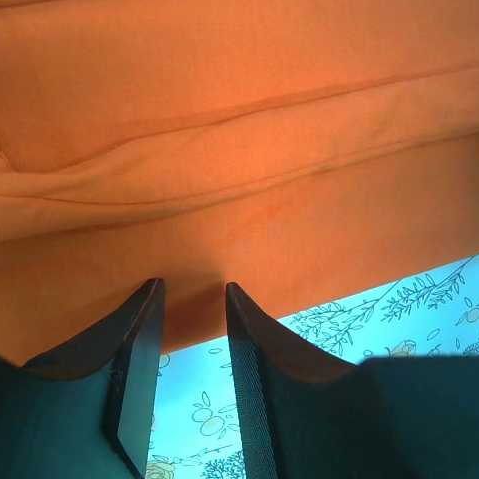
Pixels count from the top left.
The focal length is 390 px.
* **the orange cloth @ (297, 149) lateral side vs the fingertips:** right
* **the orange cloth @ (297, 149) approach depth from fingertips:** 3.1 centimetres
